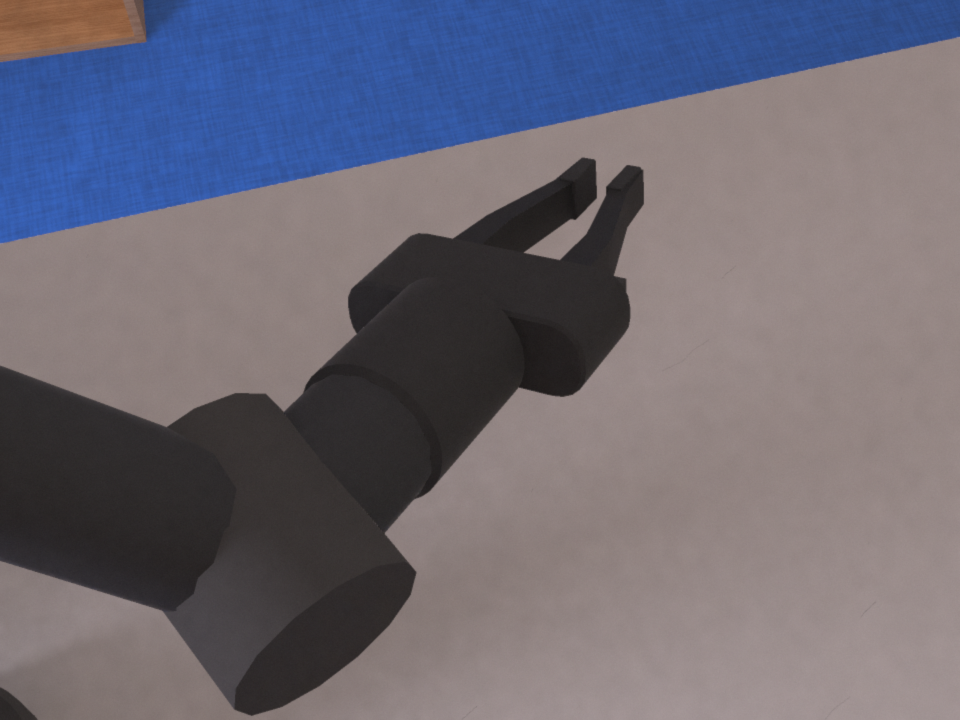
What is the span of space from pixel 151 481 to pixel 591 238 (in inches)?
10.20

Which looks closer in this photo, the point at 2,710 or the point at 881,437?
the point at 2,710

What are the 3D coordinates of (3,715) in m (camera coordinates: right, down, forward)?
(-0.232, 0.173, 0.699)

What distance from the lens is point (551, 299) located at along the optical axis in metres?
0.585

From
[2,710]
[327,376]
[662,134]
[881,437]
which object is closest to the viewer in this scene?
[327,376]

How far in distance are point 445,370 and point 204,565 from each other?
0.419 ft

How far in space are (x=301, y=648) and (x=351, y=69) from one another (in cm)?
161.9

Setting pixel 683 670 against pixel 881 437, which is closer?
pixel 683 670

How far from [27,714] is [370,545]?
1.039ft

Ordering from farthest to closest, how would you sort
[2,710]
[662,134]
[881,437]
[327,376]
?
1. [662,134]
2. [881,437]
3. [2,710]
4. [327,376]

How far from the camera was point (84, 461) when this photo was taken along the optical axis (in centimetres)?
44.2

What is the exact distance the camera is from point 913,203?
34.86 inches

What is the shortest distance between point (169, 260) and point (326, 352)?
118 mm

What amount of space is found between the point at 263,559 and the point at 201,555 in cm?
2.0

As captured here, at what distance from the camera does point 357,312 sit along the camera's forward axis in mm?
621

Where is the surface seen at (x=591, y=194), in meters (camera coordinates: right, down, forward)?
(0.055, -0.082, 0.710)

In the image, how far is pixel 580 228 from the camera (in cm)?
87.8

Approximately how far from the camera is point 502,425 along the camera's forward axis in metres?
0.813

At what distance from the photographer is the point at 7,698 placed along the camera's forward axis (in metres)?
0.705

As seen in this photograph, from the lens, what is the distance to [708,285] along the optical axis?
2.813 ft

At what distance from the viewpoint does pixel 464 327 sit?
1.837 ft

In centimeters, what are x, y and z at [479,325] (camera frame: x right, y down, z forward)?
(0.0, -1.4, 56.5)
